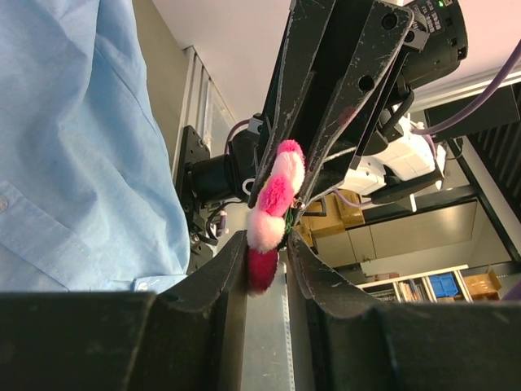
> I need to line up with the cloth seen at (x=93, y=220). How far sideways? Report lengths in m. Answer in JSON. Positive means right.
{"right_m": -0.125}
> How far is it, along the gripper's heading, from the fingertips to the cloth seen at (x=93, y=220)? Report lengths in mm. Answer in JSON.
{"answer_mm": 50}
